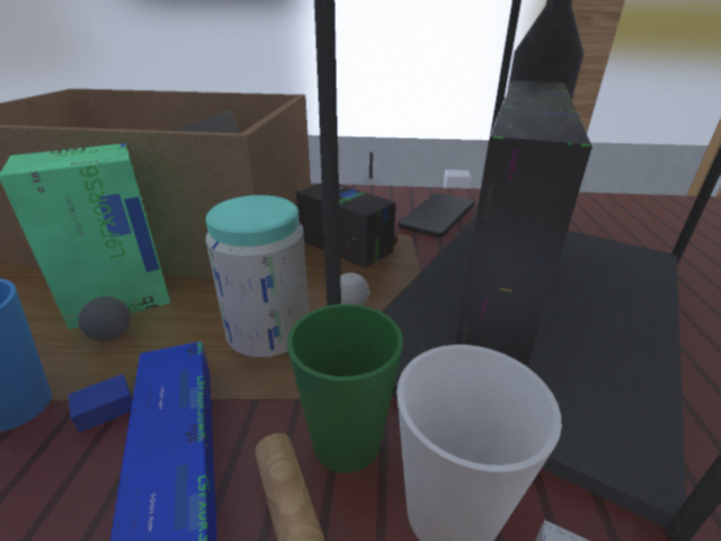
What's the distance from my viewpoint to the point at (231, 224) in millimeters?
=> Looking through the camera, the point at (231, 224) is about 322 mm away.
What's the distance from my viewpoint to the cup at (345, 400) in millimeters?
=> Looking through the camera, the cup at (345, 400) is about 238 mm away.
What's the distance from my viewpoint to the phone at (436, 214) in millimeters?
=> Looking through the camera, the phone at (436, 214) is about 649 mm away.
What's the distance from my viewpoint to the point at (95, 165) in millimeters?
=> Looking through the camera, the point at (95, 165) is about 361 mm away.
What's the distance from my viewpoint to the ball at (354, 290) in millimeters?
=> Looking through the camera, the ball at (354, 290) is about 423 mm away.
What's the distance from my viewpoint to the box at (86, 227) in millimeters?
=> Looking through the camera, the box at (86, 227) is about 380 mm away.
From where this photo was taken, how far away is the point at (436, 425) in millimeters?
=> The point at (436, 425) lies at roughly 266 mm from the camera.
